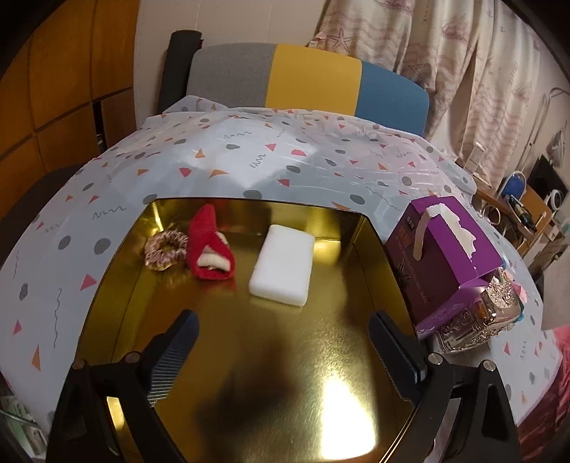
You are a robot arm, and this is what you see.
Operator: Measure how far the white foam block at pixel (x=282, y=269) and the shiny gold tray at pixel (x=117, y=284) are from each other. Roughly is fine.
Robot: 17 cm.
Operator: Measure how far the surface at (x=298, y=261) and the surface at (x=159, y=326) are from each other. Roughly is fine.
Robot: 16 cm.
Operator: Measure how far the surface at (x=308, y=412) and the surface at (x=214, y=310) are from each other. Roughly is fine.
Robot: 13 cm.
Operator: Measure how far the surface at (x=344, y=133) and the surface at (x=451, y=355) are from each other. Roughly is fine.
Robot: 75 cm.
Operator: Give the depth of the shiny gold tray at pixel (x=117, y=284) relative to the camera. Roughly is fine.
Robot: 17 cm.
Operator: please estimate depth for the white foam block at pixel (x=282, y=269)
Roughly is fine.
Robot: 22 cm.
